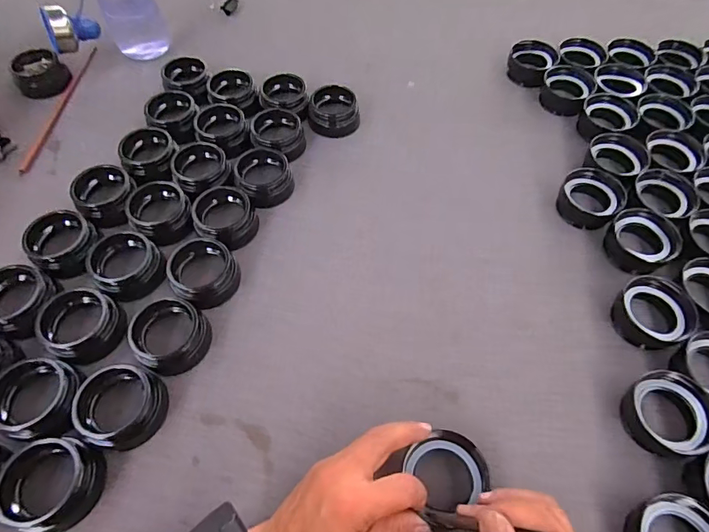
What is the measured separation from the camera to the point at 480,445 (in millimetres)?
374

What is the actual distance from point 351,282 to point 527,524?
26.9cm

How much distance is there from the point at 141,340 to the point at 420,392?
25.8cm

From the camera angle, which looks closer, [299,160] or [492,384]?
[492,384]

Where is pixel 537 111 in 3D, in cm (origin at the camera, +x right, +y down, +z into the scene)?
(25.8, -21.8, 60.8)

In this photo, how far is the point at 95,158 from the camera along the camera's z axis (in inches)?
22.37

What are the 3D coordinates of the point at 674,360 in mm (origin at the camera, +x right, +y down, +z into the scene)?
(307, 90, 409)

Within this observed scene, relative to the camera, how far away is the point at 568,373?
1.345 ft

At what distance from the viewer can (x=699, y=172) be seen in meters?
0.495

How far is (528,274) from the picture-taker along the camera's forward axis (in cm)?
47.2

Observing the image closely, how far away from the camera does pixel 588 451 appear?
0.373 m

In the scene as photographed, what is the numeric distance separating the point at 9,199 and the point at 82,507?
1.179ft

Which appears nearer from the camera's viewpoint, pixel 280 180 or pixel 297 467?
pixel 297 467

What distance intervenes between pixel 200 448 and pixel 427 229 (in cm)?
31.7

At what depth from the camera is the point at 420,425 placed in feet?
1.126

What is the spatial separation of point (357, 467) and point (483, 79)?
566 mm

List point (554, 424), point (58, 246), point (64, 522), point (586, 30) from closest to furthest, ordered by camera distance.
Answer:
point (64, 522), point (554, 424), point (58, 246), point (586, 30)

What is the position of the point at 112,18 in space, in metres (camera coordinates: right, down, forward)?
(-0.329, -0.337, 0.602)

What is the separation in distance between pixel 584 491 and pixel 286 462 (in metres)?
0.248

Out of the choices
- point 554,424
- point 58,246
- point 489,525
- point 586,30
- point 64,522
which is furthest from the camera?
point 586,30

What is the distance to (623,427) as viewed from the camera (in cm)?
38.5

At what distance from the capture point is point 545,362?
415 mm

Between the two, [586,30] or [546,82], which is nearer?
[546,82]
